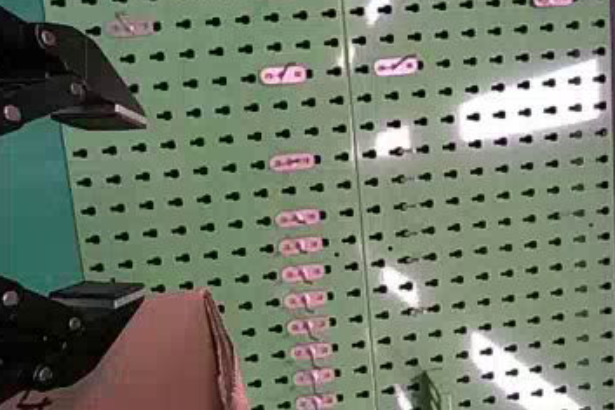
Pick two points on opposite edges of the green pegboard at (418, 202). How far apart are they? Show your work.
Physical size ≈ 96.4 cm
Opposite edges: (75, 202), (612, 202)
Apparent size = 612 - 75 = 537 px
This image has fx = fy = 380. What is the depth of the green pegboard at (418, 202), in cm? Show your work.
Depth = focal length × physical size / apparent size = 380 × 96.4 / 537 = 68.2 cm
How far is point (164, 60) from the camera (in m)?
0.621
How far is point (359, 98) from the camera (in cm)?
65.6
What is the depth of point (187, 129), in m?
0.632
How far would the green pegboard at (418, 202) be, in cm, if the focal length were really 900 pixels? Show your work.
Depth = focal length × physical size / apparent size = 900 × 96.4 / 537 = 161.6 cm
